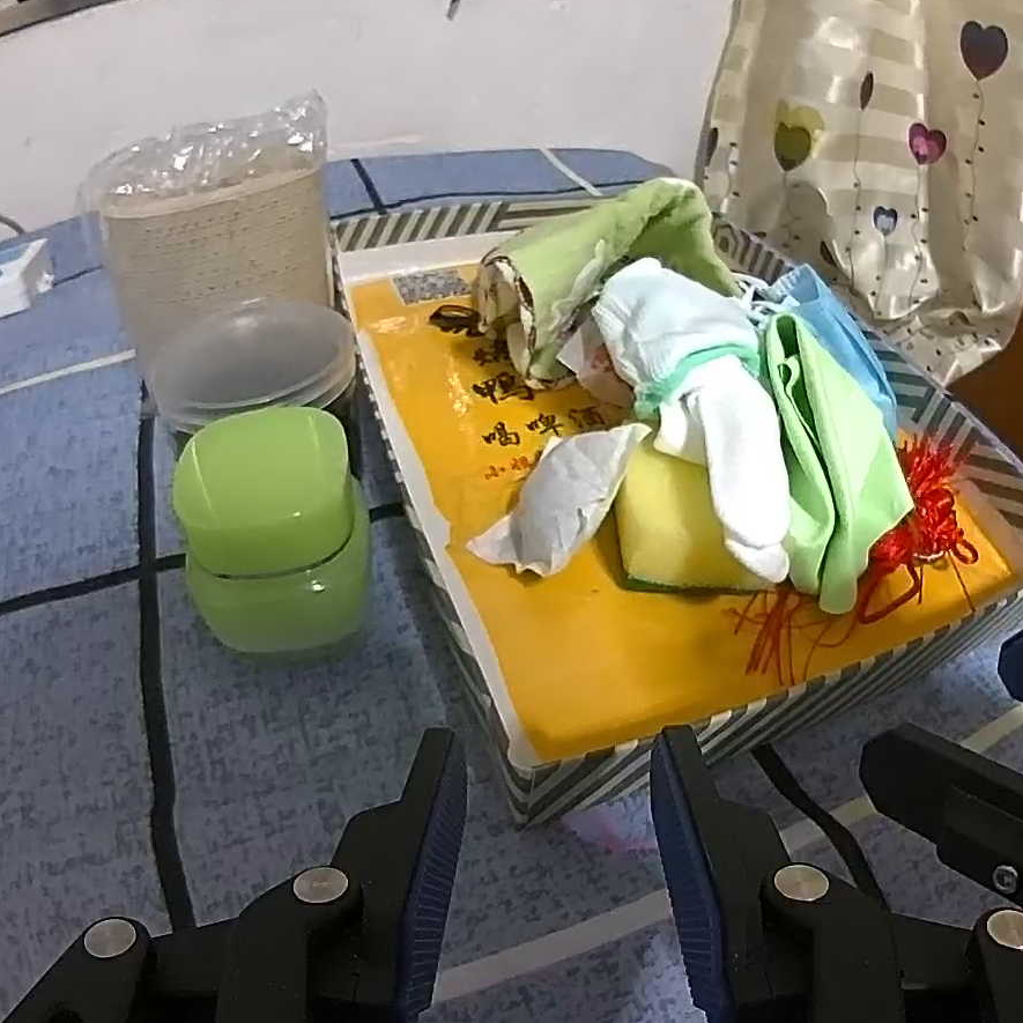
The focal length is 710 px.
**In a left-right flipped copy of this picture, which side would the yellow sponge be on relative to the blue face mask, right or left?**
Right.

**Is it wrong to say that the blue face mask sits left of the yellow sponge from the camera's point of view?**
Yes.

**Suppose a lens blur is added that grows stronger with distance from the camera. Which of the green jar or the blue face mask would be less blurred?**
The green jar.

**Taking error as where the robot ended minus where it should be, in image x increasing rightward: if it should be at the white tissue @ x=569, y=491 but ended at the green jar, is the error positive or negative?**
Negative.

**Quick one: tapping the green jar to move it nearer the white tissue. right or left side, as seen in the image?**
Left.

